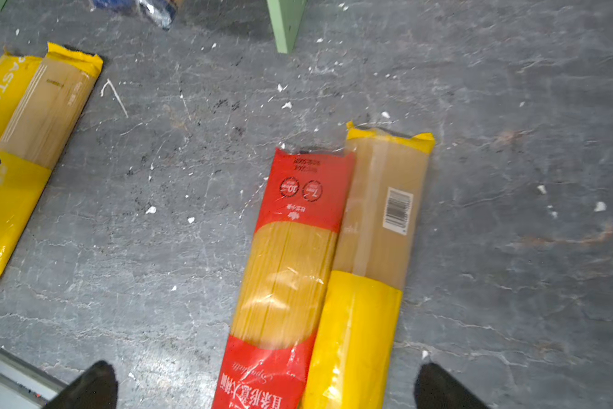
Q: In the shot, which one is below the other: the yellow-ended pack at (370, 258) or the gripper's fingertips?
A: the gripper's fingertips
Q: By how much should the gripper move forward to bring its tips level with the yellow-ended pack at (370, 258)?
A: approximately 161 mm
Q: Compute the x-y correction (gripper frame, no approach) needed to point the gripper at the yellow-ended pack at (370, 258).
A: right: 87 mm / down: 78 mm
